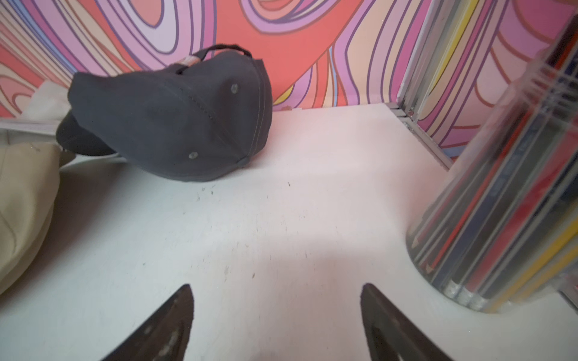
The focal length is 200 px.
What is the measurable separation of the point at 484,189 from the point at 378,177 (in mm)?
134

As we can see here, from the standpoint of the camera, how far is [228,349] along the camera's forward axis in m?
0.150

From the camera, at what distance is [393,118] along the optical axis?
35.5 centimetres

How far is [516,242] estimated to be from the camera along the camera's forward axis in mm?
120

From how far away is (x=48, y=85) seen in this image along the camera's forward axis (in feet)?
1.191

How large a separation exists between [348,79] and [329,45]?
7.1cm

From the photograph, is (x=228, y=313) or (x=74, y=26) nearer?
(x=228, y=313)

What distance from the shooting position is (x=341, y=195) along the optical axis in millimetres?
243

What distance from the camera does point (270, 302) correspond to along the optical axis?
6.67 inches

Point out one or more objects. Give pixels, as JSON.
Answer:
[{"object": "clear pencil holder", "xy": [500, 203]}]

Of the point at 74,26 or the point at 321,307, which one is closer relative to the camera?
the point at 321,307

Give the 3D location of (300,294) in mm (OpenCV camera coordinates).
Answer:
(18, 91, 173)

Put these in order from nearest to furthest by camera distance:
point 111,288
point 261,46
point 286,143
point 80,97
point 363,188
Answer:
1. point 80,97
2. point 111,288
3. point 363,188
4. point 286,143
5. point 261,46

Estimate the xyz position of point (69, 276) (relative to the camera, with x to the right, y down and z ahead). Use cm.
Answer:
(-19.8, 8.5, 19.0)

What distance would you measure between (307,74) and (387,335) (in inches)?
15.54

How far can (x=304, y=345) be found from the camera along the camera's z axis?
0.149m

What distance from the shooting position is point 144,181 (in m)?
0.273

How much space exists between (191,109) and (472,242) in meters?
0.230
